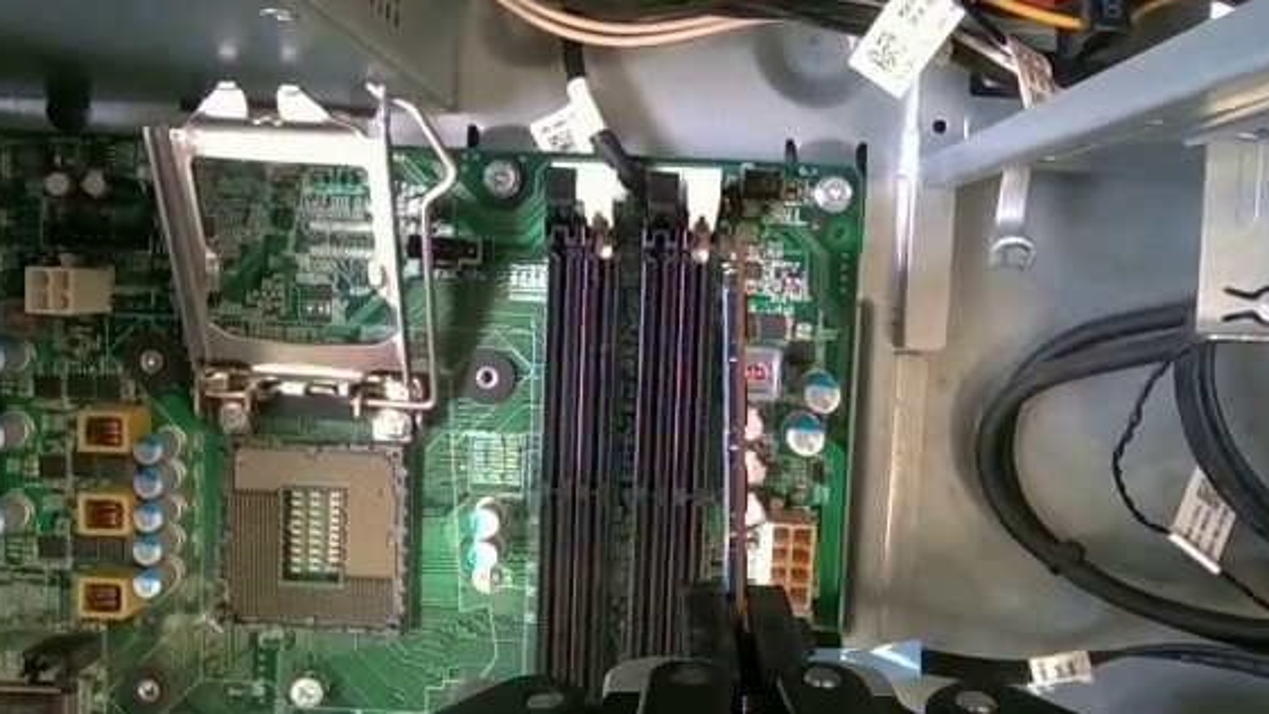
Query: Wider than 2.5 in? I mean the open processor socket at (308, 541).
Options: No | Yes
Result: No
